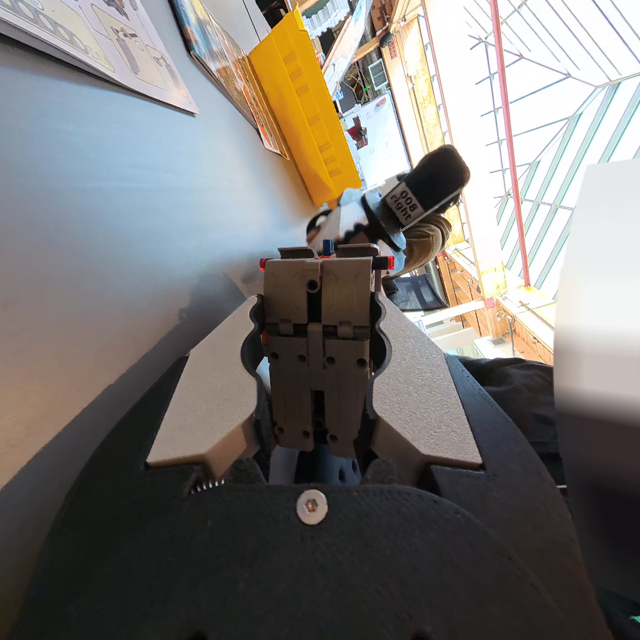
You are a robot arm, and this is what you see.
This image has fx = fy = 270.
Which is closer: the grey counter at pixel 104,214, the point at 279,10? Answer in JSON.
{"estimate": "grey counter at pixel 104,214"}

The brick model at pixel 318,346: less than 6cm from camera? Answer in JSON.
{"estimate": false}

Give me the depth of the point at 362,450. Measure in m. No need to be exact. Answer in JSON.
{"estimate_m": 0.14}

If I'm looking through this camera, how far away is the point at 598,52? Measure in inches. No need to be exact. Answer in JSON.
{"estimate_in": 170}

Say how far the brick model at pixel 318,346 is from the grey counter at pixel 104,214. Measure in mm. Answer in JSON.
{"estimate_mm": 107}

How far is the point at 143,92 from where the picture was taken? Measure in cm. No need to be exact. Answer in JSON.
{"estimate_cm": 16}

